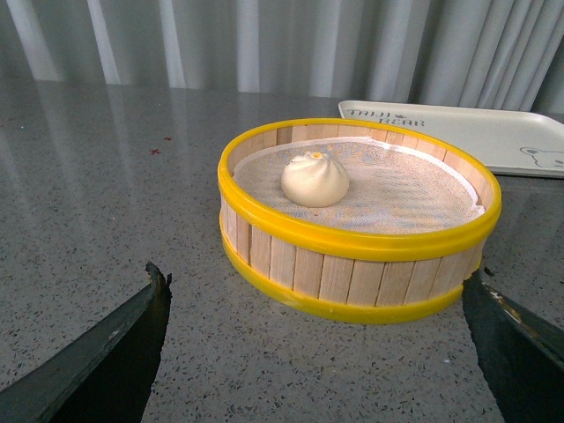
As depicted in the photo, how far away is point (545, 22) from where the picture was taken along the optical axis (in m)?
0.639

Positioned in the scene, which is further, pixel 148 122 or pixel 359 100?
pixel 359 100

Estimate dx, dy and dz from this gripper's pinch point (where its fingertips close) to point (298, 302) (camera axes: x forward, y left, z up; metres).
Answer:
(0.129, -0.002, -0.035)

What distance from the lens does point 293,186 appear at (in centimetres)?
28.6

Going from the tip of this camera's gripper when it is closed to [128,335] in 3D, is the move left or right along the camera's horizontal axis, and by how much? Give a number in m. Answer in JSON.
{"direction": "left", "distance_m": 0.042}

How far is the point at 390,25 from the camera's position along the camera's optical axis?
2.164 ft

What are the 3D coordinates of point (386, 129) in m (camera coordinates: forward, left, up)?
(0.365, -0.109, 0.090)

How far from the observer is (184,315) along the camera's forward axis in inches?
8.91

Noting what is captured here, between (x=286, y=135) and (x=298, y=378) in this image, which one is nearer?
(x=298, y=378)

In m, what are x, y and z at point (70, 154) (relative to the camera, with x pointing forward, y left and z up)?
(0.427, 0.259, 0.076)

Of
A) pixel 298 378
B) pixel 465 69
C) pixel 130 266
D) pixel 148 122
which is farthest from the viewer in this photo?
pixel 465 69

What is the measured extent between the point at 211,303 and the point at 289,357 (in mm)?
65

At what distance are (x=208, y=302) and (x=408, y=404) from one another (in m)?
0.134

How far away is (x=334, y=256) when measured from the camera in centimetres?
20.3

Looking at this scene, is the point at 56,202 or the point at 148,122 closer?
the point at 56,202

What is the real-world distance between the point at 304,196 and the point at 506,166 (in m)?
0.299

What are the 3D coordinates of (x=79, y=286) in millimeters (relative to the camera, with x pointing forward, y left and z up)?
(243, 140, -49)

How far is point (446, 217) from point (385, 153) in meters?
0.109

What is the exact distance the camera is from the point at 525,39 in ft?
2.133

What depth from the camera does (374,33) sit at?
0.686 m

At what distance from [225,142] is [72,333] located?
1.067 feet

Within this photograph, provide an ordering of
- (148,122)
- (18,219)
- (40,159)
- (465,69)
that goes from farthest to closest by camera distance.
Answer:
(465,69)
(148,122)
(40,159)
(18,219)

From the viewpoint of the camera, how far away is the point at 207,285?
250mm

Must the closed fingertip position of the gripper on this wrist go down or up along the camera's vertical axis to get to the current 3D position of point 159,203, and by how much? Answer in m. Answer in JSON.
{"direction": "up", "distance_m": 0.035}

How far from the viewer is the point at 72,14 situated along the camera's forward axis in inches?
26.94

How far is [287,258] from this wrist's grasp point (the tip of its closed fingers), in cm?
11.6

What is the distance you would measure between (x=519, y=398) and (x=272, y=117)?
0.566m
